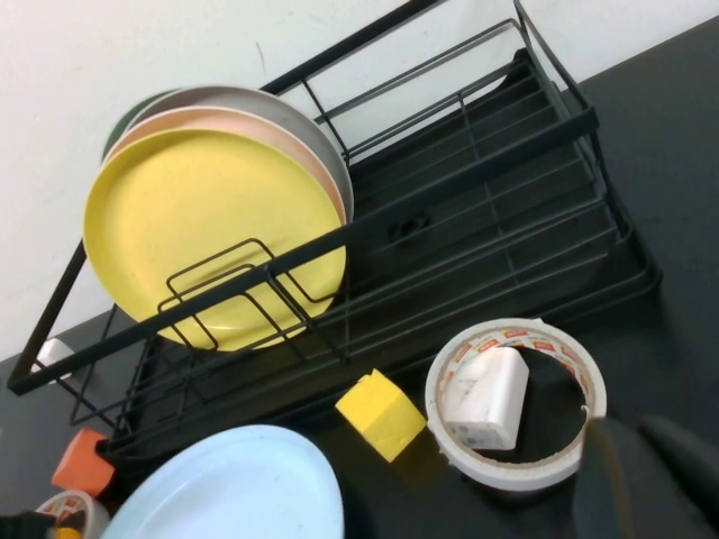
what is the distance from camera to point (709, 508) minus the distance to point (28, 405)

Approximately -59.9 centimeters.

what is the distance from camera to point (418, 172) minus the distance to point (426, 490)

Approximately 23.0 centimeters.

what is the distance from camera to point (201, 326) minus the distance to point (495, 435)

Approximately 17.4 centimeters.

